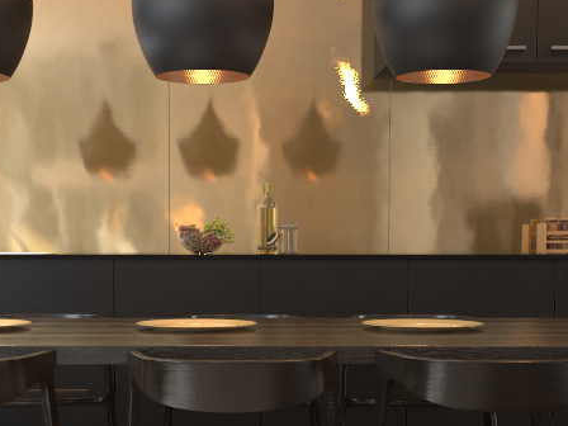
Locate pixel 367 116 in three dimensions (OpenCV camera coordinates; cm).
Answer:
(40, -46, 555)

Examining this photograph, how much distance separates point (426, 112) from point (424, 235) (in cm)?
59

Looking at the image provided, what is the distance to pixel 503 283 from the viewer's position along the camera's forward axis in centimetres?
485

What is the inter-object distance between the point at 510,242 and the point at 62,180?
220 cm

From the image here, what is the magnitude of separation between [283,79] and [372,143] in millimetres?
531

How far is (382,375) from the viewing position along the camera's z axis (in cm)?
269

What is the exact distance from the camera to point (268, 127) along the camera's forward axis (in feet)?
18.1

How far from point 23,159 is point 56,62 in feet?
1.61

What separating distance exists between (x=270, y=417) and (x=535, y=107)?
2.05 metres

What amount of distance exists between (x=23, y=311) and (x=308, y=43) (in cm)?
192

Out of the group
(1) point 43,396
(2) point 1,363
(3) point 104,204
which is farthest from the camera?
(3) point 104,204

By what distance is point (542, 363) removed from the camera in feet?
8.13

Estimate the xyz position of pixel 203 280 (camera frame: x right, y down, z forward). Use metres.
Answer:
(-0.34, 0.29, 4.77)

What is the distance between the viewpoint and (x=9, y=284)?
472cm

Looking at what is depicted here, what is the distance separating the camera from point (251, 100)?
18.1 ft

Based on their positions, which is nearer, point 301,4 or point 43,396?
point 43,396

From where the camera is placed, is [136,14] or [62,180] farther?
[62,180]

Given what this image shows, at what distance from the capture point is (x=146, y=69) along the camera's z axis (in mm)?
5487

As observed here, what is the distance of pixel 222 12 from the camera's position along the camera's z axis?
3.13 metres

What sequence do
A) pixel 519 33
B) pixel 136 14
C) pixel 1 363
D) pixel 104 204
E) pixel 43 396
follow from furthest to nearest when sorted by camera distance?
pixel 104 204
pixel 519 33
pixel 136 14
pixel 43 396
pixel 1 363

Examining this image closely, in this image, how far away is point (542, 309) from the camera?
486 cm

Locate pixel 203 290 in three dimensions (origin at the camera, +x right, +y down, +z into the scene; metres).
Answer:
(-0.34, 0.33, 4.77)
